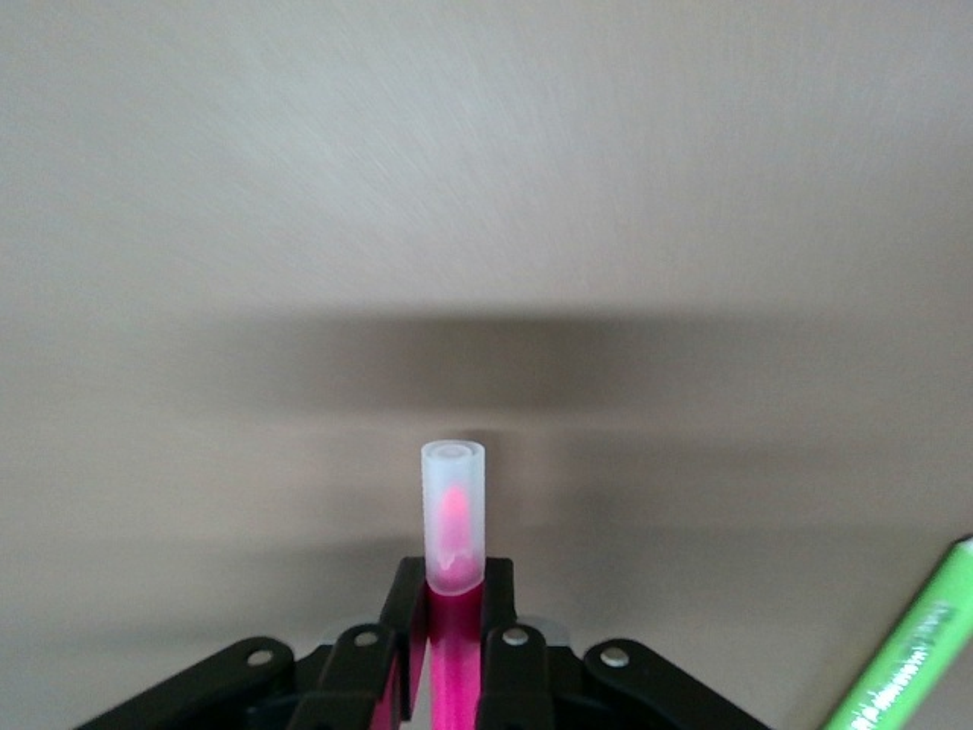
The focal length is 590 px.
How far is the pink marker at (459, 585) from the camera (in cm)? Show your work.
True size ≈ 1.3 cm
Edge pixels: (427, 585), (481, 585)
Size in pixels = 481 - 427 = 54 px
Distance from the camera = focal length · true size / size in pixels = 590 · 1.3 / 54 = 14.2 cm
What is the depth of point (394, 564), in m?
0.18
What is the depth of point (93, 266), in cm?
15.2
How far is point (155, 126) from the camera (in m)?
0.14
